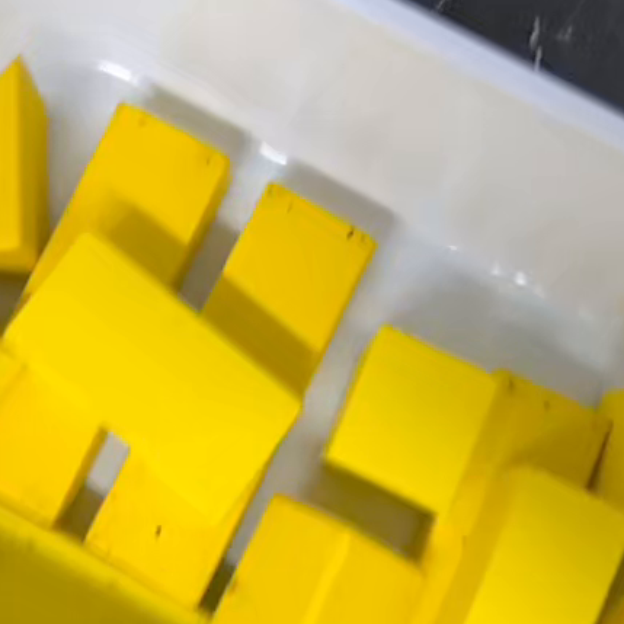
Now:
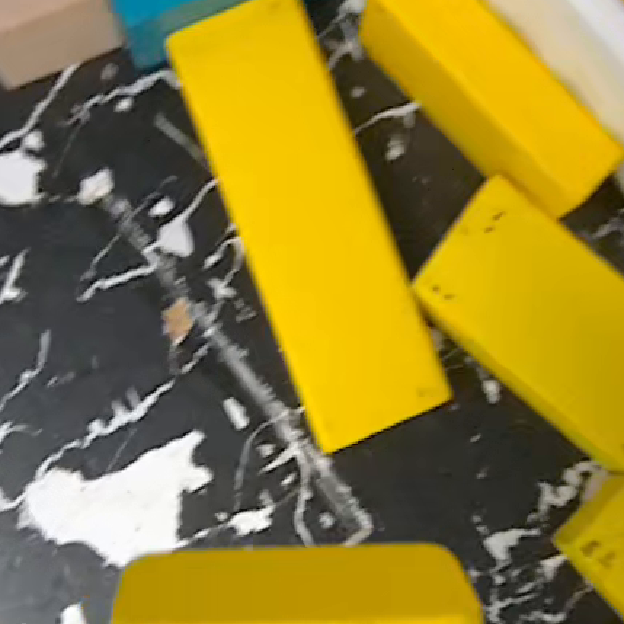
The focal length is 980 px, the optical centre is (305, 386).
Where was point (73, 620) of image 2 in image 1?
out of view
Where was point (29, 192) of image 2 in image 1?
out of view
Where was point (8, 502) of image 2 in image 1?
out of view
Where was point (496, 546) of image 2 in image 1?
out of view
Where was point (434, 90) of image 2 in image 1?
out of view
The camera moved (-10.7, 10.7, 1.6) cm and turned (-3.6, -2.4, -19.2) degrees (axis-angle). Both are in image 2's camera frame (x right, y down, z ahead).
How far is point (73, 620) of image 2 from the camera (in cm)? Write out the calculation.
Match in image 1: out of view, so can't triangulate
Estimated depth ≈ 21.7 cm
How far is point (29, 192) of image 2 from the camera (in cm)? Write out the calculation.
Match in image 1: out of view, so can't triangulate
Estimated depth ≈ 21.9 cm
